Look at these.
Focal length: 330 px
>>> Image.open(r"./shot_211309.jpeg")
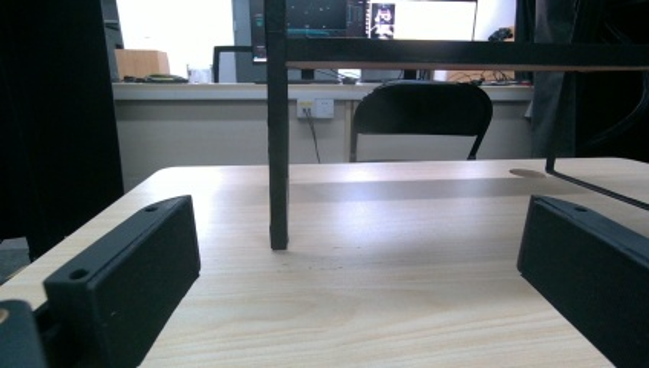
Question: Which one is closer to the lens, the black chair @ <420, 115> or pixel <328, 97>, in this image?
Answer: black chair @ <420, 115>

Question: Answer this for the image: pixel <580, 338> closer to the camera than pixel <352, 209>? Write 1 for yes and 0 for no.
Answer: 1

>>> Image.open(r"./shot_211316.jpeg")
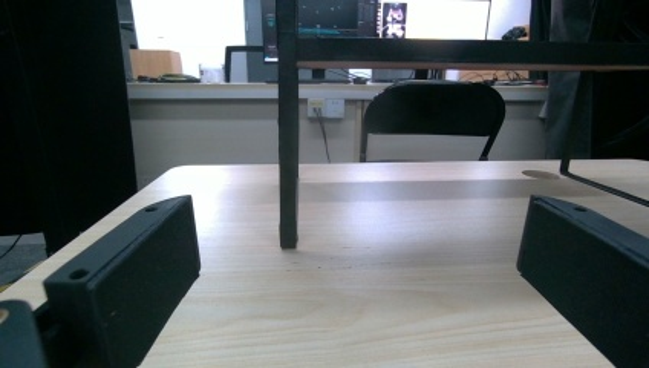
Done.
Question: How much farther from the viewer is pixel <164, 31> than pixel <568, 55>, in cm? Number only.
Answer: 323.9

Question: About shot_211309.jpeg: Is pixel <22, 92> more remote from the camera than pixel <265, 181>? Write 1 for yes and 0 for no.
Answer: 1

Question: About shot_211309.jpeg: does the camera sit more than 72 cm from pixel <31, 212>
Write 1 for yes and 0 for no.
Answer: 1

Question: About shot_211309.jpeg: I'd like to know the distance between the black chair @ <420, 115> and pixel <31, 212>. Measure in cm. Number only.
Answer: 124.8

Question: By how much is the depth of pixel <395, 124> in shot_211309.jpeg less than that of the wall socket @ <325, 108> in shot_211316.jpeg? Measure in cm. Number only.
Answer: 47.1

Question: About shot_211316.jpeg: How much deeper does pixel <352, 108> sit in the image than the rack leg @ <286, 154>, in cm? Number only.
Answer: 127.5

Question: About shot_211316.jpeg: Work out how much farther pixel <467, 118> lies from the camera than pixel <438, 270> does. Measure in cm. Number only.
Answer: 77.0

